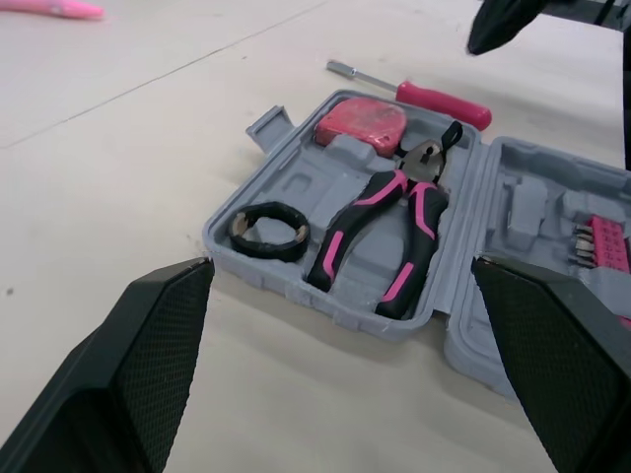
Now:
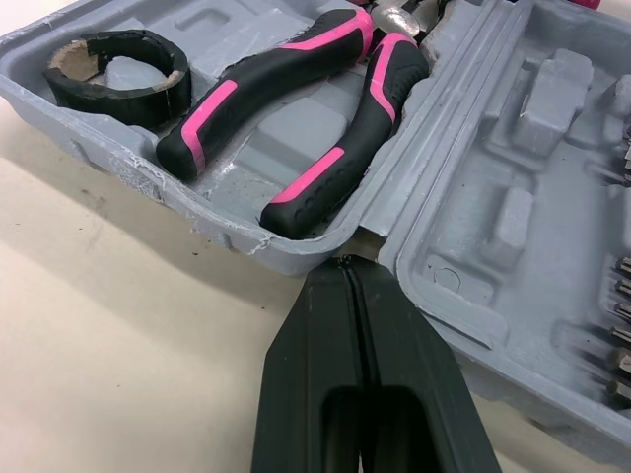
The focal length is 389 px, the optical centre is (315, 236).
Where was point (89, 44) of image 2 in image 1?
[246, 214]
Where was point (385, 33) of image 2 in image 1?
[414, 182]
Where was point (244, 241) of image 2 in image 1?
[375, 325]
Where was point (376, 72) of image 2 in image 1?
[417, 211]
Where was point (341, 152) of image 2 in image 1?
[412, 265]
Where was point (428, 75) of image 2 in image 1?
[447, 205]
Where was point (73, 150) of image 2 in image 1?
[257, 281]
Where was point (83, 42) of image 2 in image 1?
[243, 214]
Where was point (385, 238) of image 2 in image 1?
[449, 315]
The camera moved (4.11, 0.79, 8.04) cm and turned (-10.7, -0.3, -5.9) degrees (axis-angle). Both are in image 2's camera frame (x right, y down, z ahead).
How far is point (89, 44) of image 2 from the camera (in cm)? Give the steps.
Match in image 1: (246, 214)
Lens distortion: small
With the camera's turn undone = (246, 214) rotated by (10.7, 0.3, 5.9) degrees = (253, 132)
Disparity in x = 253 - 89 = 164 px
Pixels from centre = 253 - 315 = -62 px
Depth = (focal length · move right - pixels from centre · move ahead) / disparity = (389 · 4.11 - (-62) · 8.04) / 164 = (1598.79 - (-498.48)) / 164 = 2097.27 / 164 = 12.8 cm
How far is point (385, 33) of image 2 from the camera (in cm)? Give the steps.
Match in image 1: (414, 182)
Lens distortion: small
With the camera's turn undone = (414, 182) rotated by (10.7, 0.3, 5.9) degrees = (430, 116)
Disparity in y = 116 - 33 = 83 px
Pixels from centre = 116 - 236 = -120 px
Depth = (focal length · move down - pixels from centre · move ahead) / disparity = (389 · 0.79 - (-120) · 8.04) / 83 = (307.31 - (-964.8)) / 83 = 1272.11 / 83 = 15.3 cm
